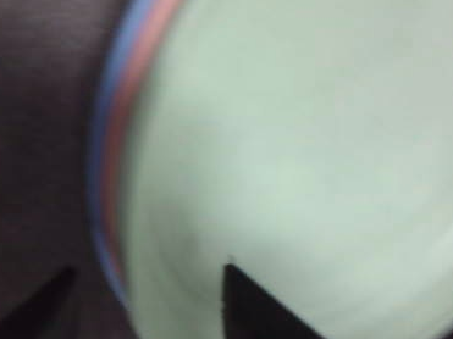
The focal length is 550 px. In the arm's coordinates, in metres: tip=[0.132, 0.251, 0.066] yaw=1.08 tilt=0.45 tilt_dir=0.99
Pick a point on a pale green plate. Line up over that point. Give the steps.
Pale green plate: at (330, 142)
Going straight down, the gripper lands at: (109, 229)
Gap right in the picture ≈ 0.085 m
Gap up in the picture ≈ 0.007 m
Picture right, in the arm's axes = (cos(yaw), sin(yaw)) = (cos(1.08), sin(1.08)) = (0.471, 0.882)
Picture up, in the arm's axes = (-sin(yaw), cos(yaw)) = (-0.882, 0.471)
Move = gap right × picture right + gap up × picture up = 0.085 × (0.471, 0.882) + 0.007 × (-0.882, 0.471) = (0.034, 0.078) m
Goal = tip + move = (0.132, 0.251) + (0.034, 0.078) = (0.166, 0.329) m
Length of the move = √(0.034² + 0.078²) = 0.085 m
Already lined up (within 0.02 m)? 0.085 ≥ 0.02, so no
